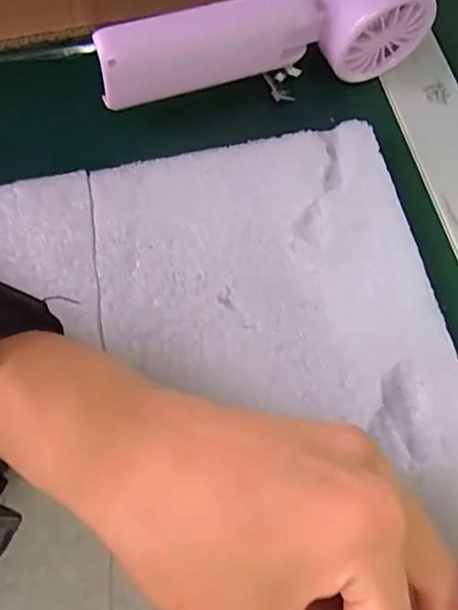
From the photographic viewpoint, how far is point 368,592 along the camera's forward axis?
143 millimetres

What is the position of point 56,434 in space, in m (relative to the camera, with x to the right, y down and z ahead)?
(-0.049, 0.037, 0.152)

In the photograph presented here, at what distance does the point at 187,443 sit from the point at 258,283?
0.098 m

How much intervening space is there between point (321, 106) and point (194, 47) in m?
0.084

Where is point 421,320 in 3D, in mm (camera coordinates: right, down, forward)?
(84, 6, 234)

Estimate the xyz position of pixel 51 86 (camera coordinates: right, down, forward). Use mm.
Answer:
(-102, -126, 301)

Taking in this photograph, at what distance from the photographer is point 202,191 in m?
0.250

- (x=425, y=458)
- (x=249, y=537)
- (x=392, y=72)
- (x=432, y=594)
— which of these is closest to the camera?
(x=249, y=537)

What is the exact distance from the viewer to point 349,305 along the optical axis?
234mm

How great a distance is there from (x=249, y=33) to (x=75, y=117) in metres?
0.137

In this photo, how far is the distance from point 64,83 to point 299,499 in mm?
262

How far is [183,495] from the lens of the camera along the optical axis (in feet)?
0.479

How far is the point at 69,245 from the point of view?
236 mm

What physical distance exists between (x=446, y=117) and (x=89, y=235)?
0.655 ft

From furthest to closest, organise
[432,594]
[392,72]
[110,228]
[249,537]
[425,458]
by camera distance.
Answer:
[392,72]
[110,228]
[425,458]
[432,594]
[249,537]

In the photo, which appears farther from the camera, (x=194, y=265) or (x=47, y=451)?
(x=194, y=265)

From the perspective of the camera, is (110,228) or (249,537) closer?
(249,537)

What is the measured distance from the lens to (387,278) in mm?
239

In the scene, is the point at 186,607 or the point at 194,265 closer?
the point at 186,607

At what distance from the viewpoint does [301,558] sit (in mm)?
141

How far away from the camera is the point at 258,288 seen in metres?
0.236

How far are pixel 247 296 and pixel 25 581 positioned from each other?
139 mm

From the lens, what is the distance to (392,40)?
27.3 centimetres
